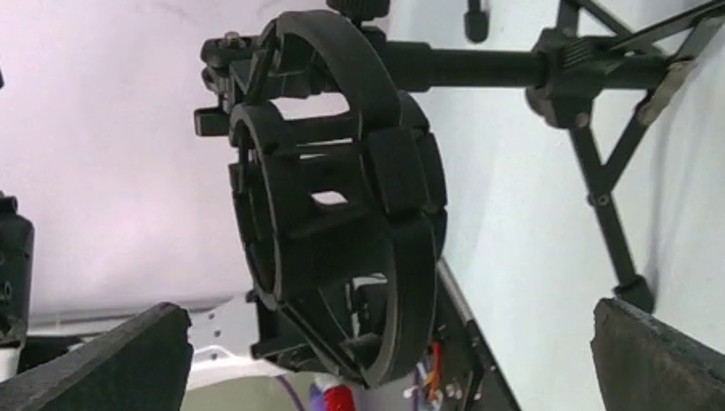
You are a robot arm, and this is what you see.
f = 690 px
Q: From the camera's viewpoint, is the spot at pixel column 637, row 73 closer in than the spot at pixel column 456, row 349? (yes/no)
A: Yes
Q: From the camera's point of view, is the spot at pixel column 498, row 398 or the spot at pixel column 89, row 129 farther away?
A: The spot at pixel column 89, row 129
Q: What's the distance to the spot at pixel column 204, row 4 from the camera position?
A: About 719mm
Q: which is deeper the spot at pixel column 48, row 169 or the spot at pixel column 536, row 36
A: The spot at pixel column 48, row 169
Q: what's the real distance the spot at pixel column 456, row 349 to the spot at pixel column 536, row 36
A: About 250mm
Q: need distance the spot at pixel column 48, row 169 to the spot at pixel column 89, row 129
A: About 67mm
